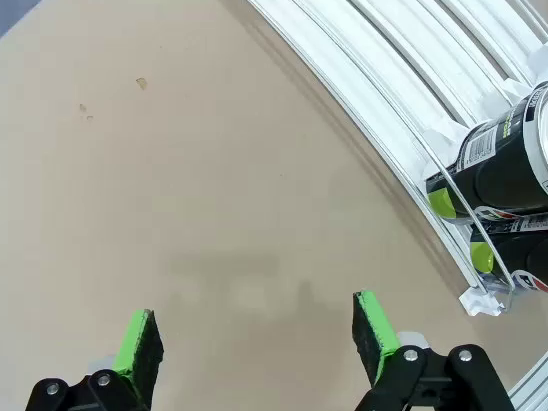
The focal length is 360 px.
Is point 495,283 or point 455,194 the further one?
point 495,283

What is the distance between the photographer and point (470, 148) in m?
0.175

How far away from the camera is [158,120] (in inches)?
10.73

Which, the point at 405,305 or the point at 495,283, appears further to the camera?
the point at 405,305

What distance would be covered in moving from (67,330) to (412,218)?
11.59 inches

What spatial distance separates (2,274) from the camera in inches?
10.53

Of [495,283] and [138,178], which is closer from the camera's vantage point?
[495,283]

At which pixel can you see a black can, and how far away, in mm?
[534, 156], 120 mm

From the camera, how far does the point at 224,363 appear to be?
0.835 ft

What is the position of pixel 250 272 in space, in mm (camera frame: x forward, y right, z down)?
(260, -17, 49)

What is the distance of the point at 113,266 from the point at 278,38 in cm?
22.6

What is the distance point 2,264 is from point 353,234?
0.312 metres

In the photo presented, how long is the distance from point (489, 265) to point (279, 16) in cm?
24.7

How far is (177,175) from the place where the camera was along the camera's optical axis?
268mm

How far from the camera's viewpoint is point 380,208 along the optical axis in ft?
0.854

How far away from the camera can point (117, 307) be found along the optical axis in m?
0.261

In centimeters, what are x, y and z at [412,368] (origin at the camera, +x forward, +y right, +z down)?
(9.0, 3.9, 4.6)

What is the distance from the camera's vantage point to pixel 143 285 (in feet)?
0.859
